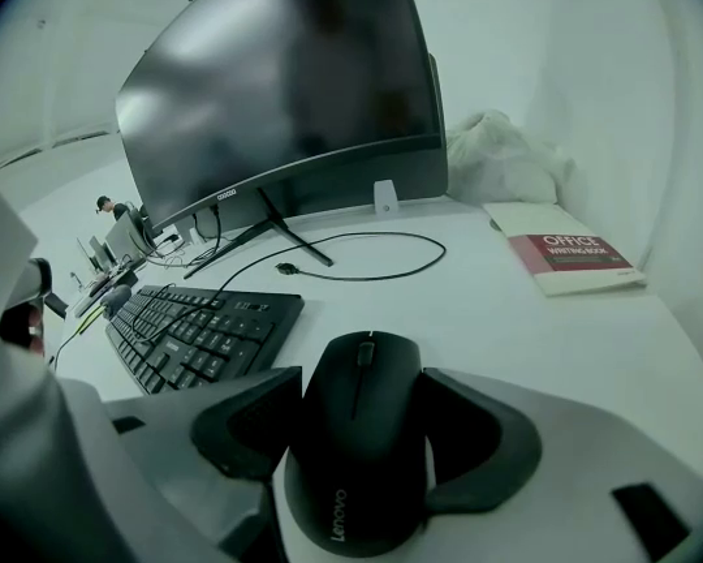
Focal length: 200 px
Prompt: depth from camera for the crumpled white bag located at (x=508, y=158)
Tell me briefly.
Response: The depth of the crumpled white bag located at (x=508, y=158) is 22.4 centimetres.

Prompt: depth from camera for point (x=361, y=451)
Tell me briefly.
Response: The depth of point (x=361, y=451) is 7.5 centimetres.

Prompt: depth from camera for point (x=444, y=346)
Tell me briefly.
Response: The depth of point (x=444, y=346) is 12.2 centimetres.

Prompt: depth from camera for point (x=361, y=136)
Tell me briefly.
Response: The depth of point (x=361, y=136) is 18.3 centimetres.

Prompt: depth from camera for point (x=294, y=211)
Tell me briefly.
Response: The depth of point (x=294, y=211) is 39.6 centimetres.

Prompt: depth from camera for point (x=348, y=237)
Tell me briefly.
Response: The depth of point (x=348, y=237) is 28.4 centimetres.

